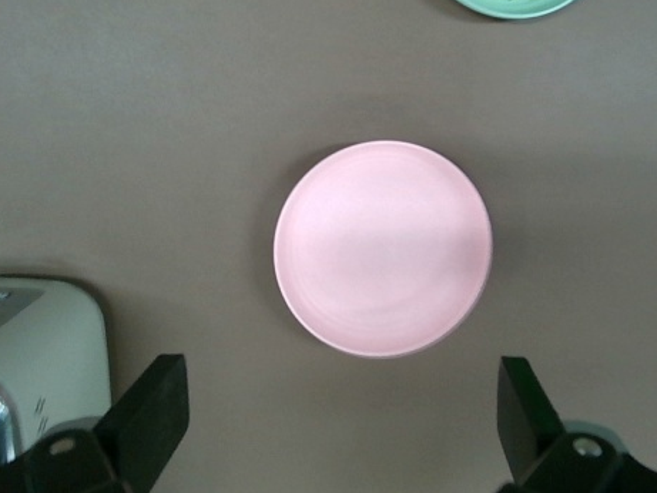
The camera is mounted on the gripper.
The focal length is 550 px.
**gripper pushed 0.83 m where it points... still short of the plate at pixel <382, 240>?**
no

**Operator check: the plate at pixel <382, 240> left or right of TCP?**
Right for the plate at pixel <382, 240>.

